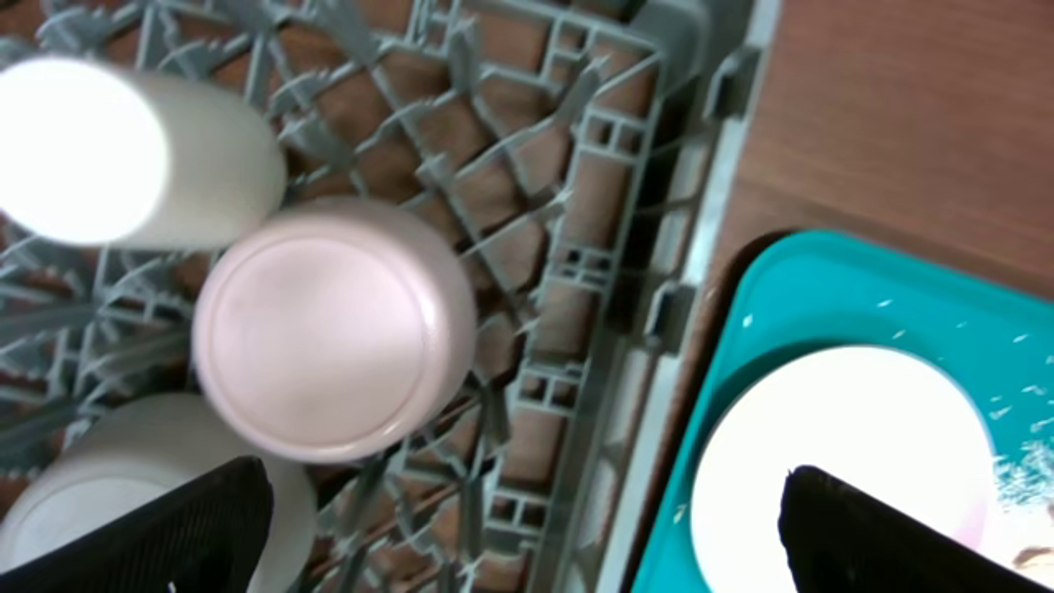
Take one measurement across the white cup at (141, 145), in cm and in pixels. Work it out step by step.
Physical size ~ 5.6 cm
Endpoints: (136, 248), (146, 73)
Apparent size = sqrt((146 - 136)**2 + (248 - 73)**2) = 175 px
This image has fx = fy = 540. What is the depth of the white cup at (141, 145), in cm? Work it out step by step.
Distance from the camera = focal length * physical size / apparent size = 540 * 5.6 / 175 = 17.3 cm
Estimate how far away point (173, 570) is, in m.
0.071
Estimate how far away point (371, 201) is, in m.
0.238
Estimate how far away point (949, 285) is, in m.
0.318
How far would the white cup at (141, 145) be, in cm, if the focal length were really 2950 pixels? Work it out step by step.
Distance from the camera = focal length * physical size / apparent size = 2950 * 5.6 / 175 = 94.4 cm
